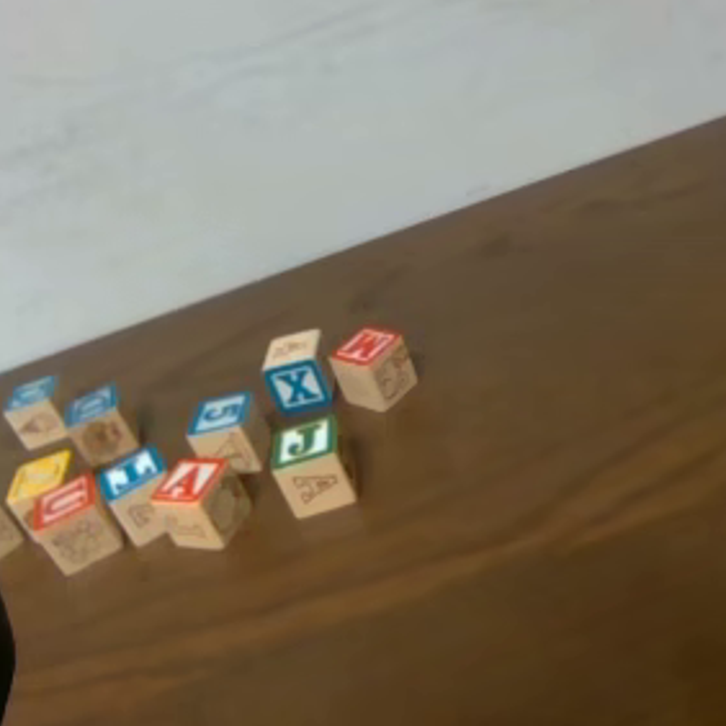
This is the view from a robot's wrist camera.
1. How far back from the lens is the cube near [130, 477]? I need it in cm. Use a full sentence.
Measured from the camera, the cube near [130, 477] is 39.8 cm away.
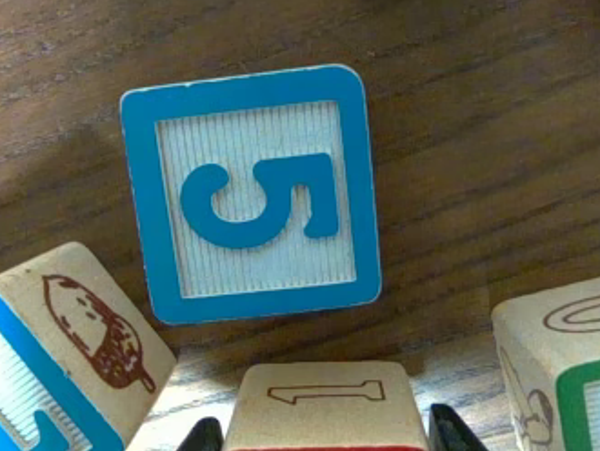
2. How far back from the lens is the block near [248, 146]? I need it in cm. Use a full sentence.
Measured from the camera, the block near [248, 146] is 7.2 cm away.
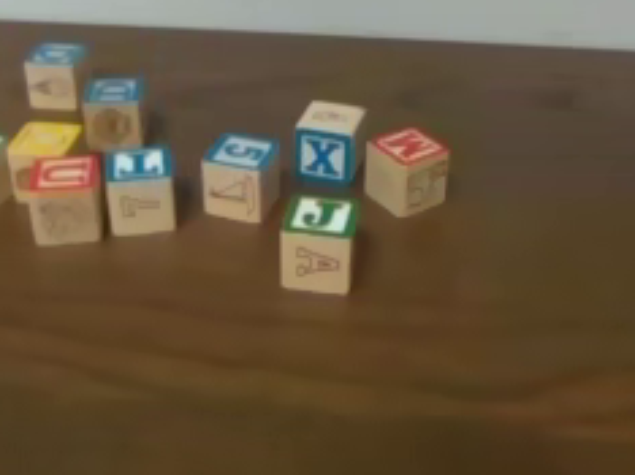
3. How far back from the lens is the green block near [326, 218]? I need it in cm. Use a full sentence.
Measured from the camera, the green block near [326, 218] is 37.8 cm away.
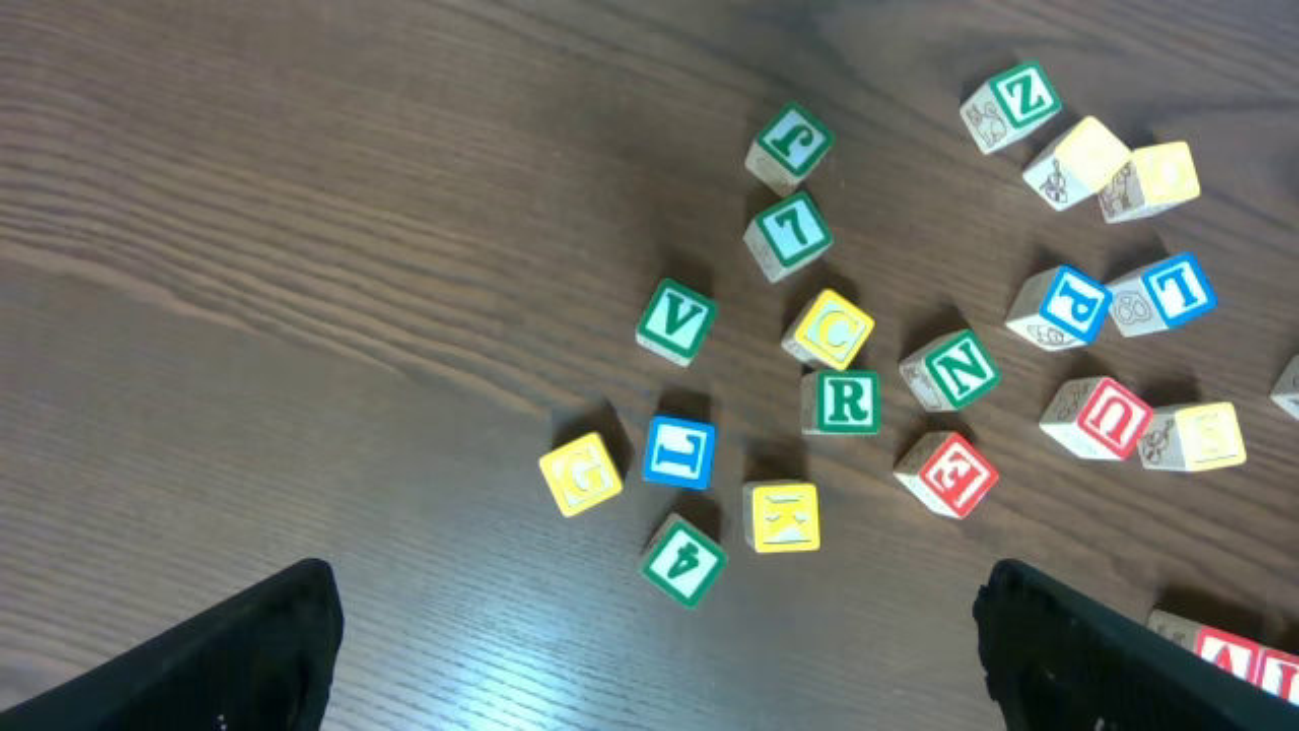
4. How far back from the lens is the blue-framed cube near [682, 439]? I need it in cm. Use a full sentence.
Measured from the camera, the blue-framed cube near [682, 439] is 30.7 cm away.
